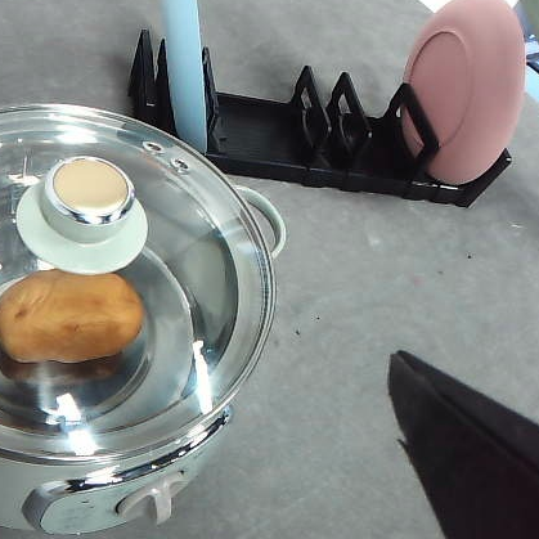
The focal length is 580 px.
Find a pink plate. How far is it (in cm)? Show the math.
Location: (465, 82)
Opposite edges: (450, 1), (490, 166)
Span in pixels = sqrt((490 - 450)^2 + (166 - 1)^2) = 170 px
True span ≈ 17.9 cm
Distance from the camera = focal length * true span / span in pixels = 580 * 17.9 / 170 = 61.1 cm
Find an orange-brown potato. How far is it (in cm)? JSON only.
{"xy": [67, 315], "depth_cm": 35.9}
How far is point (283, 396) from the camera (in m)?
0.473
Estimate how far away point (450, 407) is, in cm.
9.4
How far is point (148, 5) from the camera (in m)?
0.792
